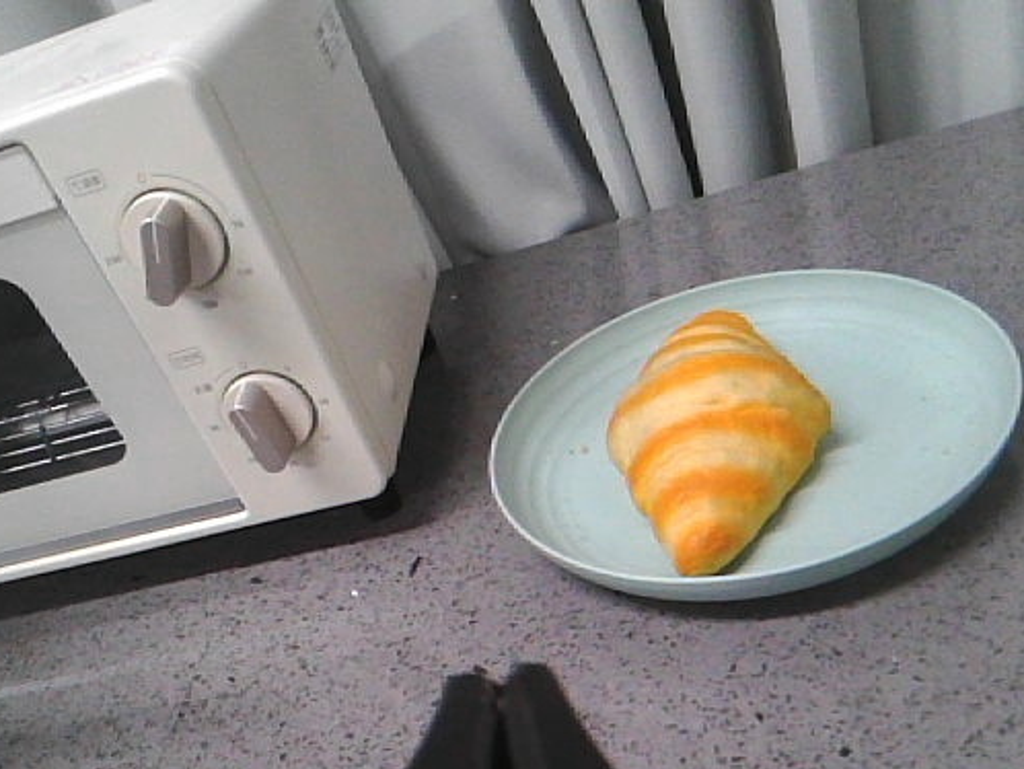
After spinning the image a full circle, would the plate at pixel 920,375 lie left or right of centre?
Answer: right
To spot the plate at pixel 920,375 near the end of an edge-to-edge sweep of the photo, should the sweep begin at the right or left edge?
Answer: left
